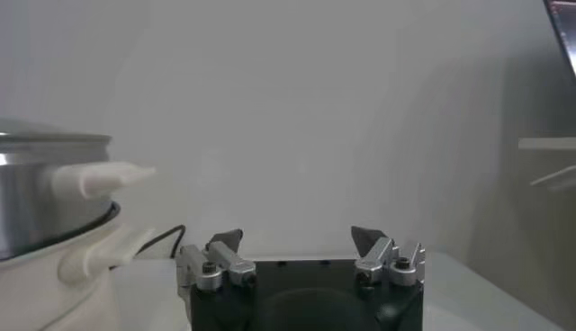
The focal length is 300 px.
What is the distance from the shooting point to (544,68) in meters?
0.544

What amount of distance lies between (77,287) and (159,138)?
1.174 ft

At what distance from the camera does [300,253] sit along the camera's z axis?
0.556 meters

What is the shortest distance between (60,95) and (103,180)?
1.417ft

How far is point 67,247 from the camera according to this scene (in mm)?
191

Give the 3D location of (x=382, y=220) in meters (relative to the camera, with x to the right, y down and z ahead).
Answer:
(0.173, 0.094, 0.557)

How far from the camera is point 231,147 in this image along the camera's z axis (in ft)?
1.732

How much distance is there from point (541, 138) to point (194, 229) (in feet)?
1.913

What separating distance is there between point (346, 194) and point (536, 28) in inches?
18.07

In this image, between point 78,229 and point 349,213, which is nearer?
point 78,229

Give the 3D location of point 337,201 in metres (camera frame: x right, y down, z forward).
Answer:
(0.087, 0.057, 0.548)

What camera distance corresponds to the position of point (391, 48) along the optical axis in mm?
522

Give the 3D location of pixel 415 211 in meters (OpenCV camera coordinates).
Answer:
(0.237, 0.077, 0.558)

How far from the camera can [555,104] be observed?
552 millimetres

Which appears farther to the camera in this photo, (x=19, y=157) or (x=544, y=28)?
(x=544, y=28)

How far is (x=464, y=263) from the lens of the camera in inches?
22.69

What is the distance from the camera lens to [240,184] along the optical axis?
53.6 centimetres

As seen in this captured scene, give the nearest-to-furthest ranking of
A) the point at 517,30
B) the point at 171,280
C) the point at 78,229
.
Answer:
the point at 78,229 → the point at 171,280 → the point at 517,30

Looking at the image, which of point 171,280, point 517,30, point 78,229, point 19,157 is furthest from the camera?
point 517,30

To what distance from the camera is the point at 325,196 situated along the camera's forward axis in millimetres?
546

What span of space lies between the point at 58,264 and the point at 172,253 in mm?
372

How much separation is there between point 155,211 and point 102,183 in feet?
1.190

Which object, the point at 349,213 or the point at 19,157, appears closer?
the point at 19,157
